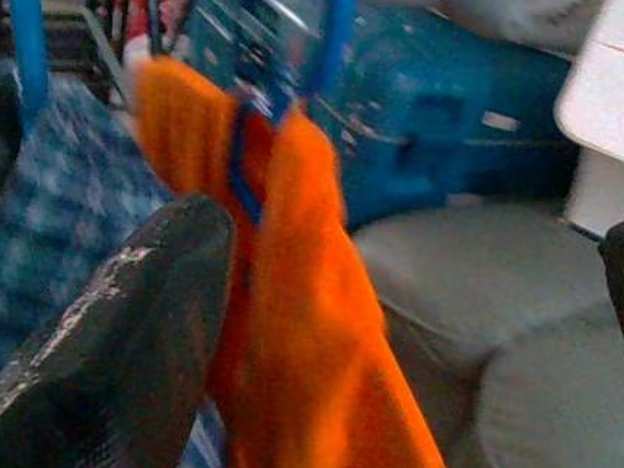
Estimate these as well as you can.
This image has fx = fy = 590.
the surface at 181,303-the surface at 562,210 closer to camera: The surface at 181,303.
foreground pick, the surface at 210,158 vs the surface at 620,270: The surface at 620,270.
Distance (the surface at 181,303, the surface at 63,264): 0.160 metres.
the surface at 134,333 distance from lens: 0.068 metres.
